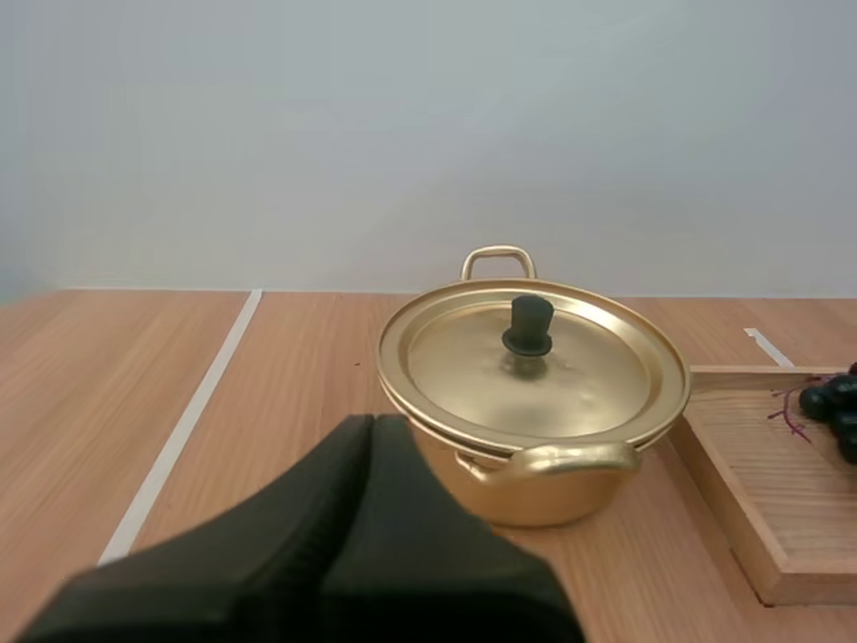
lid pixel: column 588, row 382
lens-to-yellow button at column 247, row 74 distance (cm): yellow button not visible
black knob in view: yes
